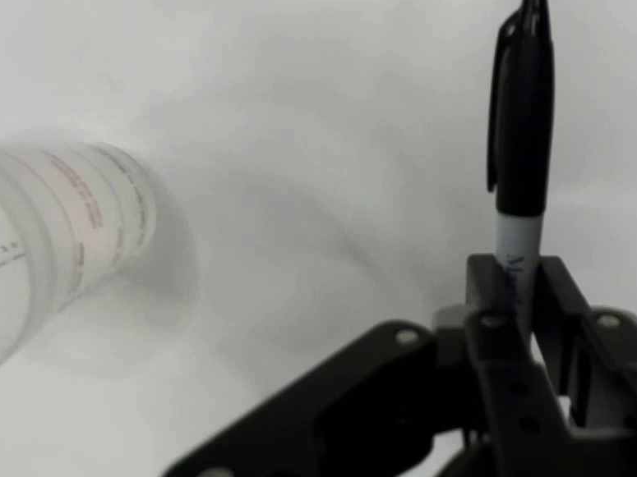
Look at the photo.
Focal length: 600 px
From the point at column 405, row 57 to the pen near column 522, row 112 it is one hundred fifty millimetres.
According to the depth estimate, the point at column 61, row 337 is three hundred sixty-nine millimetres from the camera.
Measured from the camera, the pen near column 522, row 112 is one hundred forty-seven millimetres away.
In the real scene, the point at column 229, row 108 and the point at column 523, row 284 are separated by two hundred millimetres, point to point.
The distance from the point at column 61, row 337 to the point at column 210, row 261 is one hundred three millimetres.
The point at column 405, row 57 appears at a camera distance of two hundred eighty-six millimetres.
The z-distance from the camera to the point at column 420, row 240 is three hundred eight millimetres.
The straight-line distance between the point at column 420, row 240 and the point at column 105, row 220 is one hundred forty-eight millimetres.
